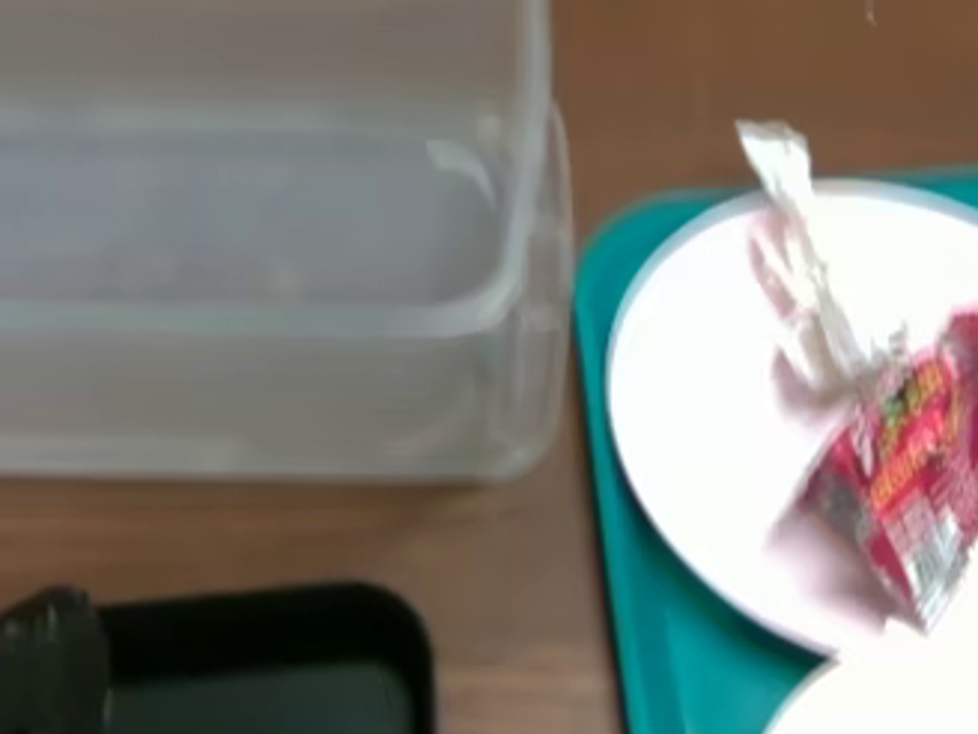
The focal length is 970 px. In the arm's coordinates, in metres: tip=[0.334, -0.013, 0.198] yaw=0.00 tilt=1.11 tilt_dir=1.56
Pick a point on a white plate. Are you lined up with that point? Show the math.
White plate: pixel (720, 446)
Going straight down, the gripper lands: below the picture
Offset right in the picture ~ 0.054 m
Offset up in the picture ~ 0.130 m
Picture right, in the arm's axes = (cos(yaw), sin(yaw)) = (cos(0.00), sin(0.00)) = (1.000, 0.000)
Picture up, in the arm's axes = (-sin(yaw), cos(yaw)) = (0.000, 1.000)
Move = offset right * picture right + offset up * picture up = 0.054 * (1.000, 0.000) + 0.130 * (0.000, 1.000) = (0.054, 0.130) m
Target = tip + move = (0.334, -0.013) + (0.054, 0.130) = (0.388, 0.117) m
Length of the move = sqrt(0.054**2 + 0.130**2) = 0.141 m
Lined up (within 0.02 m)? 0.141 >= 0.02, so no
